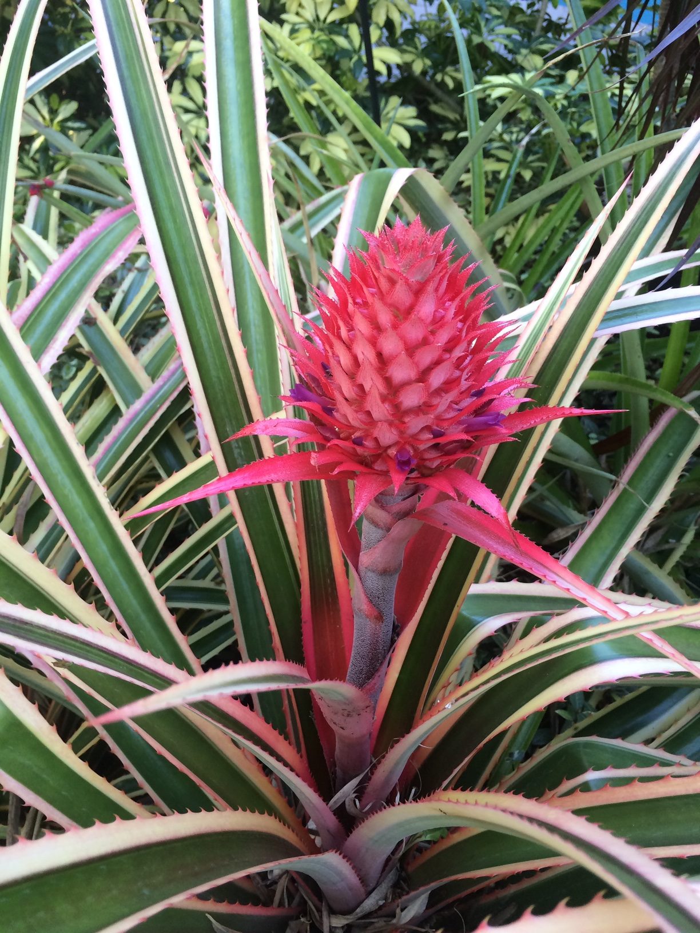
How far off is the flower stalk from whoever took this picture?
about 0.354 m
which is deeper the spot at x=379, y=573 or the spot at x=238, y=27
the spot at x=238, y=27
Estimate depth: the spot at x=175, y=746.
about 0.420 m
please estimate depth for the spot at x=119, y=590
about 0.451 m
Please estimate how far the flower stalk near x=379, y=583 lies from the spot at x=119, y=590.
about 0.172 m
